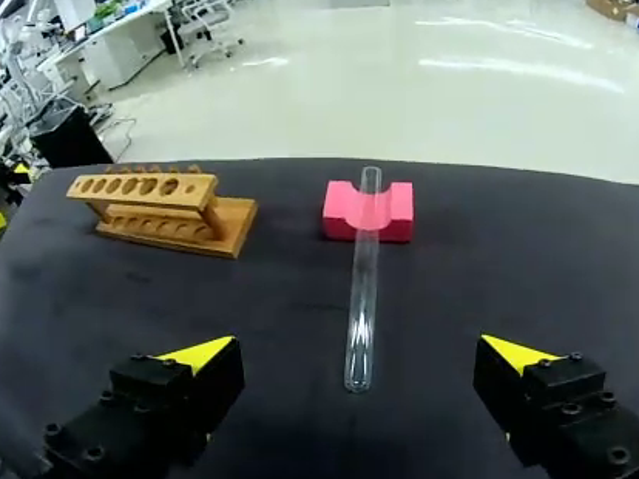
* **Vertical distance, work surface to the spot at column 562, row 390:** 7.1 inches.
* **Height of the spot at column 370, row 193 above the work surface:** 1.1 inches.
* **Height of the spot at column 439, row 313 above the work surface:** 0.0 inches.
